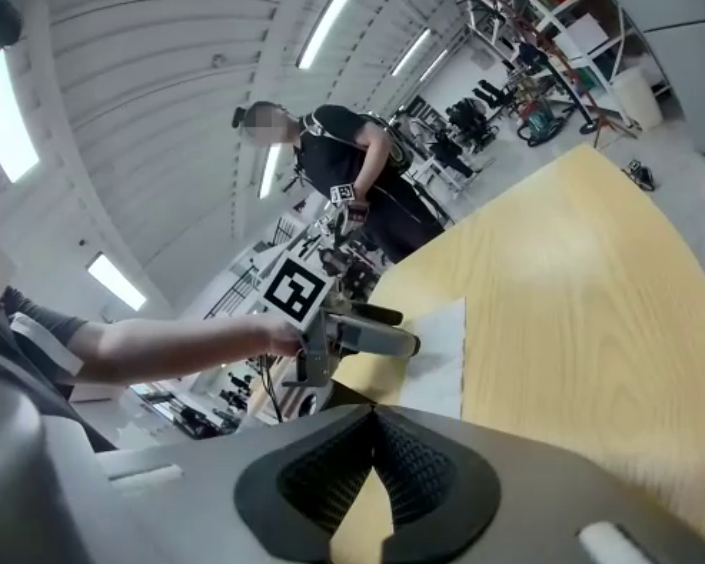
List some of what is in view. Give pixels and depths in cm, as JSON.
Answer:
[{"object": "tissue", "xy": [439, 346], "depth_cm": 25.3}]

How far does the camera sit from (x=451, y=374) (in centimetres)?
20.5

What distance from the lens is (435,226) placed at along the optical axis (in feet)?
3.347

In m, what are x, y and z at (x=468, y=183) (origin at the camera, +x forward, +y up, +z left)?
(3.225, 1.716, -1.934)

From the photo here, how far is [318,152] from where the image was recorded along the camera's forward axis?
0.910 m

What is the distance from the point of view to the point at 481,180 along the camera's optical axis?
2.824 metres

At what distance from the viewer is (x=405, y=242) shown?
1.082 metres

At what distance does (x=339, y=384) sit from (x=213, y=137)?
302.9 cm

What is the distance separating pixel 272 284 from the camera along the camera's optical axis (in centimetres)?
25.6

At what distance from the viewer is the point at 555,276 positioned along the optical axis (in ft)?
0.519

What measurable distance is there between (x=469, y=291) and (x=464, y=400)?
0.489ft

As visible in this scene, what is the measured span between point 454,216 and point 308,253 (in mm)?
3147

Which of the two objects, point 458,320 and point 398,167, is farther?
point 398,167

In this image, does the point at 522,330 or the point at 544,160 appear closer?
the point at 522,330

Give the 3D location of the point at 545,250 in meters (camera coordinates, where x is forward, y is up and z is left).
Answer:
(0.186, 0.039, -0.212)

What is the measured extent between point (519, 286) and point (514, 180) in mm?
2638

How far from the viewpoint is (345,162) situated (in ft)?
2.923
